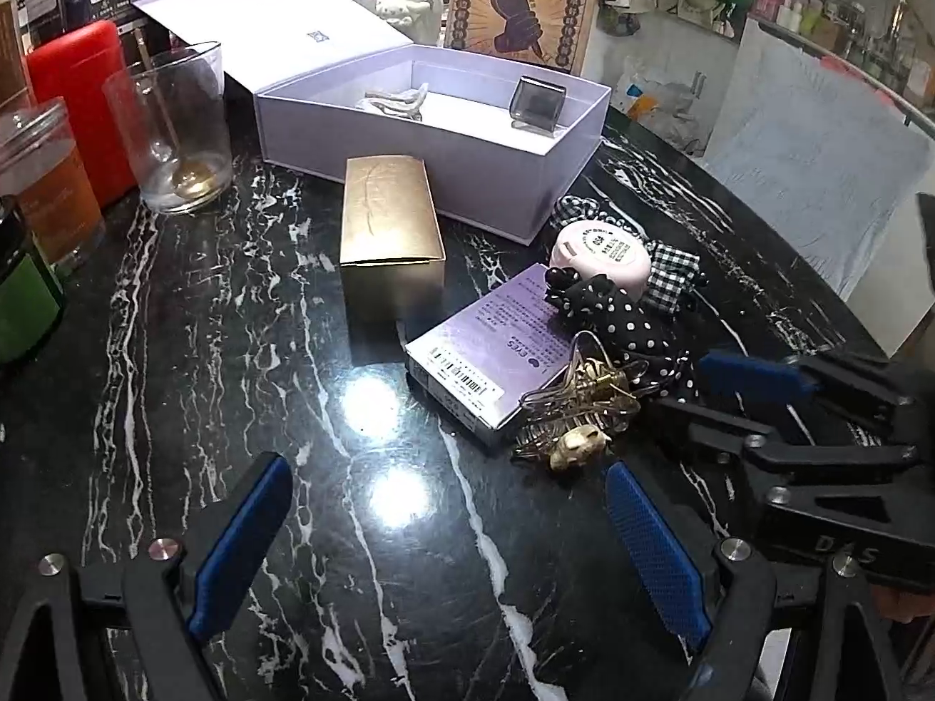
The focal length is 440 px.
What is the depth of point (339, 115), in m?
0.249
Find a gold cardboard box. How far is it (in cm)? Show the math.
Position in the image: (389, 235)
Edge pixels: (341, 239), (439, 234)
Span in pixels = sqrt((439 - 341)**2 + (239 - 234)**2) = 98 px
Real span ~ 4.2 cm
Distance from the camera = focal length * real span / span in pixels = 440 * 4.2 / 98 = 18.9 cm
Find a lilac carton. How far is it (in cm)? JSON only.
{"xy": [504, 345], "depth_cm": 17.6}
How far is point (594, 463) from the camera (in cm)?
16.1
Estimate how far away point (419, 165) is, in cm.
23.2
